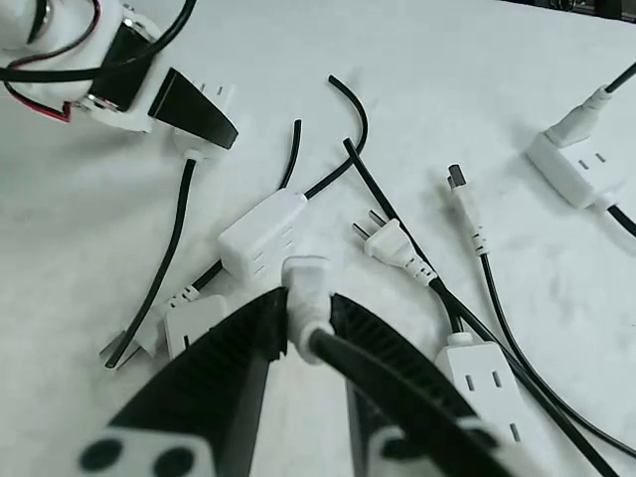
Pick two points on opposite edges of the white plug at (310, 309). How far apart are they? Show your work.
Physical size ≈ 1.2 cm
Opposite edges: (287, 310), (330, 309)
Size in the image = √((330 - 287)² + (310 - 309)²) = 43 px
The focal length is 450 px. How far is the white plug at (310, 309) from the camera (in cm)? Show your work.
Depth = focal length · physical size / size in the image = 450 · 1.2 / 43 = 12.6 cm
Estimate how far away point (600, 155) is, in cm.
25.6
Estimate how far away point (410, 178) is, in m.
0.273
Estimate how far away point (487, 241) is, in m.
0.250
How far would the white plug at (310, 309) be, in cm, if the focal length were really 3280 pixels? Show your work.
Depth = focal length · physical size / size in the image = 3280 · 1.2 / 43 = 91.5 cm
